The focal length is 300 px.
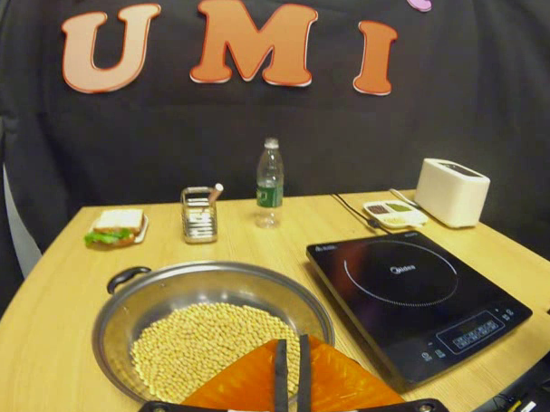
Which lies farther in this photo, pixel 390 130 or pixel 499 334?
pixel 390 130

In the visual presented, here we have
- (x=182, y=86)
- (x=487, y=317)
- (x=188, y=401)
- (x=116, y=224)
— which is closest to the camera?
(x=188, y=401)

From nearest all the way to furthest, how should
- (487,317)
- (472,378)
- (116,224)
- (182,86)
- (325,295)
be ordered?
(472,378) → (487,317) → (325,295) → (116,224) → (182,86)

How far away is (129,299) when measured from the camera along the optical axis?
0.329 meters

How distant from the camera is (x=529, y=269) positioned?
1.547 feet

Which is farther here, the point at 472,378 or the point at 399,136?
the point at 399,136

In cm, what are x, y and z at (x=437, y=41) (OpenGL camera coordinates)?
(51.9, 60.3, -68.3)

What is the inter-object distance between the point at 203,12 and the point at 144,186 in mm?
633

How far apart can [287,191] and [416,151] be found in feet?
1.531

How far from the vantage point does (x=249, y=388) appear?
0.089 m

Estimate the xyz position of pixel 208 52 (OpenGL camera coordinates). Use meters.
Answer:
(-0.193, 0.490, -0.702)

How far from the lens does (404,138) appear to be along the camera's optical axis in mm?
867

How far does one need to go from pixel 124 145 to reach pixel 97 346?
71.2 centimetres

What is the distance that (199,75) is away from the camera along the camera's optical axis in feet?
2.403

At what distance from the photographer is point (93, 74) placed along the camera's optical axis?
645 mm

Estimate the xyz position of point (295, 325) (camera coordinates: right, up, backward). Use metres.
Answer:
(0.026, -0.183, -0.359)

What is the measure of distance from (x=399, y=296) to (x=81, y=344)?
18.42 inches

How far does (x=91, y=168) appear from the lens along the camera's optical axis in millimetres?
786

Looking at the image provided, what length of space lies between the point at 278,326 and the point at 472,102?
0.971 m

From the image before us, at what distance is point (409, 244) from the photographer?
522 millimetres

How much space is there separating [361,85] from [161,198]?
0.755 m

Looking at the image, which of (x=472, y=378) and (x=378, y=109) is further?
(x=378, y=109)

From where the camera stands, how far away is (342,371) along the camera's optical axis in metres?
0.099
